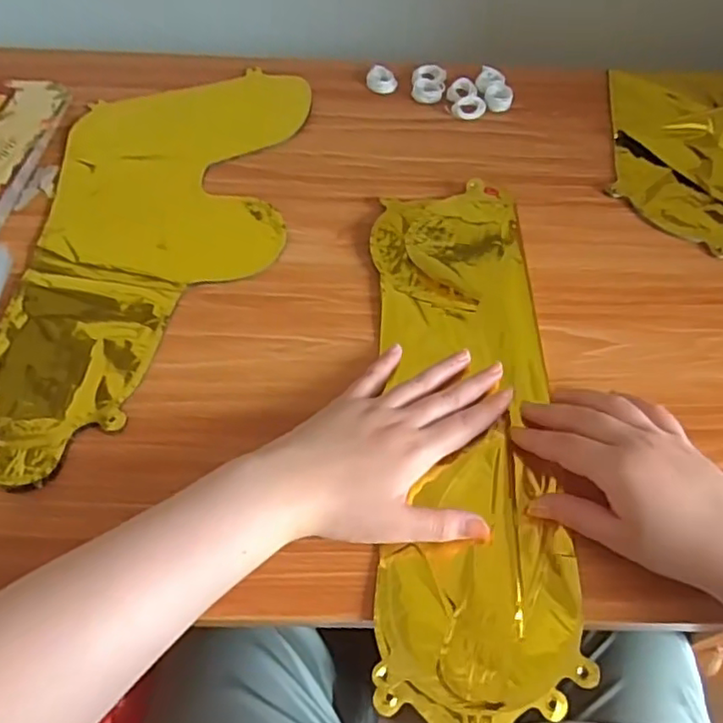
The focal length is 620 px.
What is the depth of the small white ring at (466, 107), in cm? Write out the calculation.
Opposite edges: (451, 107), (486, 107)
True size ≈ 3.5 cm
Apparent size = 486 − 451 = 35 px
Distance from the camera = focal length × true size / apparent size = 620 × 3.5 / 35 = 62.0 cm
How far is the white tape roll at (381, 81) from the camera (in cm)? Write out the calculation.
Opposite edges: (365, 81), (397, 81)
True size ≈ 3.2 cm
Apparent size = 397 − 365 = 32 px
Distance from the camera = focal length × true size / apparent size = 620 × 3.2 / 32 = 62.0 cm
